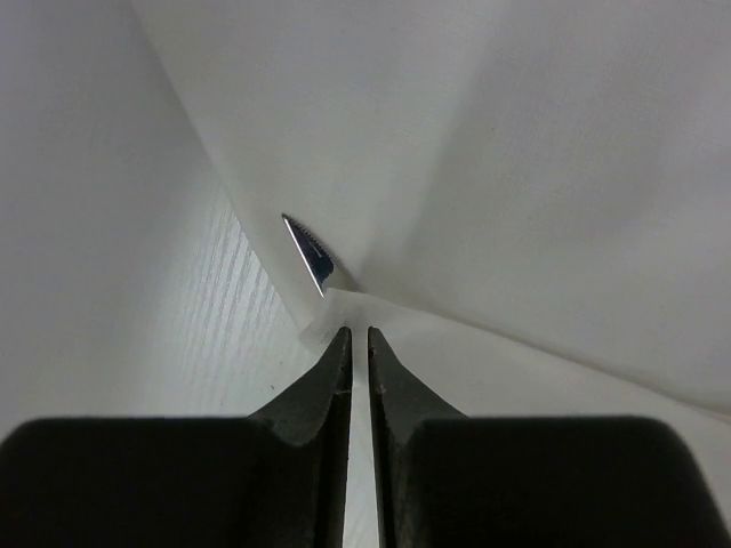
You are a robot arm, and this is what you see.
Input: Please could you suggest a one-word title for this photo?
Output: Cutlery
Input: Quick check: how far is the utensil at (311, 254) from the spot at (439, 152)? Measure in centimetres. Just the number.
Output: 6.3
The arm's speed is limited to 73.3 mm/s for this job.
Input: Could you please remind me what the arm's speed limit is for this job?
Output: The arm's speed limit is 73.3 mm/s.
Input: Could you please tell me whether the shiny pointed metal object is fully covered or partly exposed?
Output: Partly exposed
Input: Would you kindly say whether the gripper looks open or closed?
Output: Nearly closed
